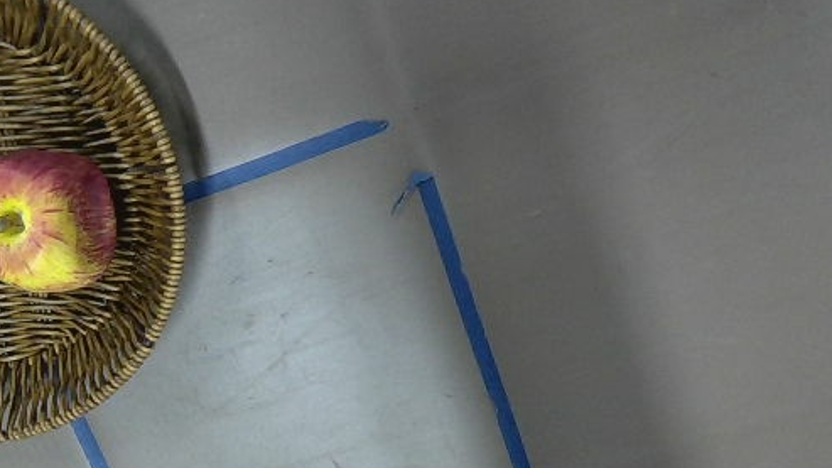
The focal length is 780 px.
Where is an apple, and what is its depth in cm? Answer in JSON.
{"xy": [34, 215], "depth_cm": 37.3}
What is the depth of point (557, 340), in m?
0.452
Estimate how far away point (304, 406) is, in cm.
46.6
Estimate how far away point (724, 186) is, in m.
0.424
